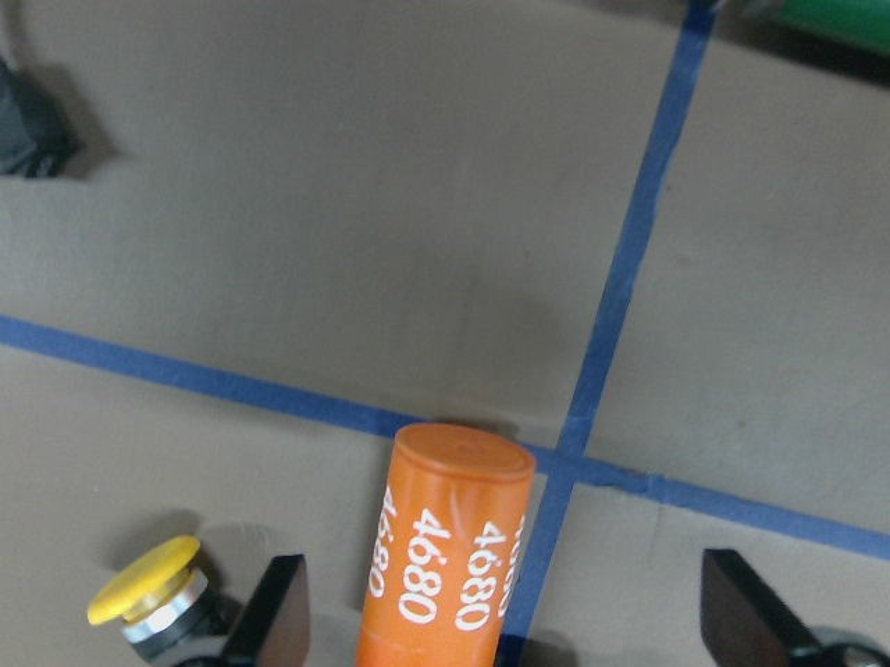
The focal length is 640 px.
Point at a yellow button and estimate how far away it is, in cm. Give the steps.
Location: (153, 575)
Edge pixels: (131, 565), (160, 603)
Apparent span = √((160 − 131)² + (603 − 565)²) = 48 px
Actual span ≈ 1.5 cm
Depth = focal length × actual span ÷ apparent span = 640 × 1.5 ÷ 48 = 20.0 cm
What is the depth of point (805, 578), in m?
0.213
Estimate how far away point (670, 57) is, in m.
0.192
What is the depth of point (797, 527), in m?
0.214
